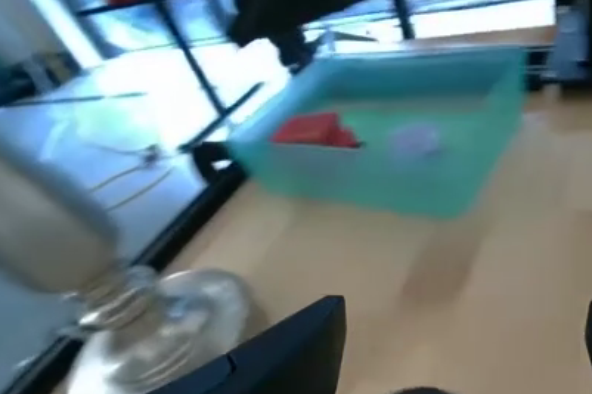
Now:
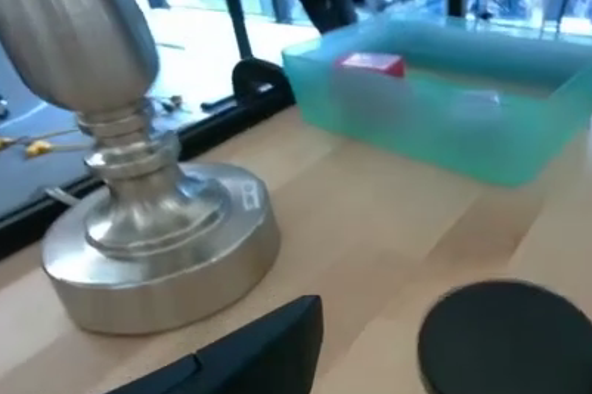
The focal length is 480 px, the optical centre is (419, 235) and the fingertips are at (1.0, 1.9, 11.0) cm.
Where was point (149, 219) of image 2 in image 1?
[154, 349]
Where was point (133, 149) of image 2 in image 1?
[122, 300]
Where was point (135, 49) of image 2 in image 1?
[92, 226]
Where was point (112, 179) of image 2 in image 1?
[113, 329]
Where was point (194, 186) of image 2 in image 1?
[181, 304]
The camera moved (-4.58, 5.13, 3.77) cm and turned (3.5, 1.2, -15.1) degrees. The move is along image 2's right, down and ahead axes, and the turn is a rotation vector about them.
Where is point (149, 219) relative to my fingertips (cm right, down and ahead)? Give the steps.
Same point in image 1: (154, 349)
Lens distortion: small
Without the rotation = (154, 349) rotated by (-3.5, -1.2, 15.1) degrees = (112, 305)
Parallax in y = 305 - 219 = 86 px
Pixels from centre = 305 - 235 = 70 px
Depth = (focal length · move down - pixels from centre · move ahead) / parallax = (480 · 5.13 - 70 · 3.77) / 86 = (2462.4 - 263.9) / 86 = 2198.5 / 86 = 25.6 cm
Right of the camera = (x - centre x) · depth / focal length = (149 - 419) · 25.6 / 480 = -14.4 cm
Down from the camera = (y - centre y) · depth / focal length = (219 - 235) · 25.6 / 480 = -0.9 cm
Offset = (right, down, depth) - fingertips = (-14.4, -0.9, 25.6) - (1.0, 1.9, 11.0) = (-15.4, -2.8, 14.6) cm
Between the fingers? no
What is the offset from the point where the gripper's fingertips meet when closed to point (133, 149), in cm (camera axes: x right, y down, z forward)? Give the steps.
Same point in image 1: (122, 300)
Lens distortion: small
Without the rotation = (122, 300) rotated by (-3.5, -1.2, 15.1) degrees = (96, 248)
Parallax in y = 248 - 149 = 99 px
Pixels from centre = 248 - 235 = 13 px
Depth = (focal length · move down - pixels from centre · move ahead) / parallax = (480 · 5.13 - 13 · 3.77) / 99 = (2462.4 - 49.01) / 99 = 2413.39 / 99 = 24.4 cm
Right of the camera = (x - centre x) · depth / focal length = (133 - 419) · 24.4 / 480 = -14.5 cm
Down from the camera = (y - centre y) · depth / focal length = (149 - 235) · 24.4 / 480 = -4.4 cm
Offset = (right, down, depth) - fingertips = (-14.5, -4.4, 24.4) - (1.0, 1.9, 11.0) = (-15.5, -6.3, 13.4) cm
Between the fingers? no
